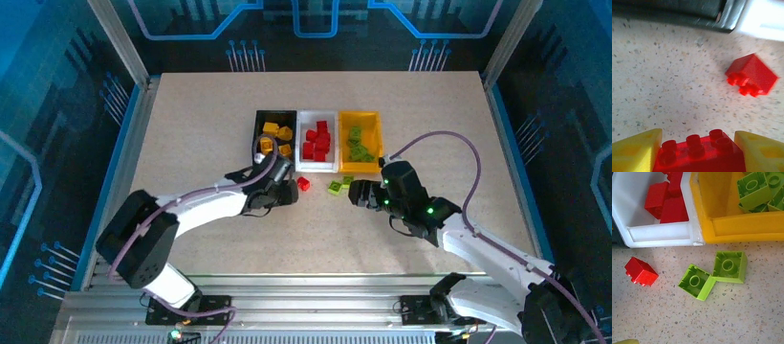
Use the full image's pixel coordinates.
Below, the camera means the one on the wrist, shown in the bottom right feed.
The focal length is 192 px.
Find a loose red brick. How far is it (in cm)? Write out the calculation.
Position in the image: (641, 272)
Endpoints: (627, 262), (653, 283)
Span in the image = √((653 - 627)² + (283 - 262)²) = 33 px
Real span ≈ 4.4 cm
Depth = focal length · real span / span in the image = 192 · 4.4 / 33 = 25.6 cm
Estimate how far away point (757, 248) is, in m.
0.223
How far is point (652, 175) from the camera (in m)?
0.293
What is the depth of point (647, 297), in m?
0.269
